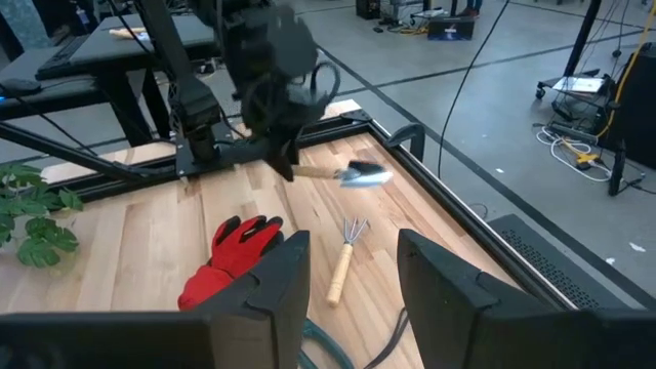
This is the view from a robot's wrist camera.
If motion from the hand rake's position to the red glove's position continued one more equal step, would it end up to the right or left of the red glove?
left

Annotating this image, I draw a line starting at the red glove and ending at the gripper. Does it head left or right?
right

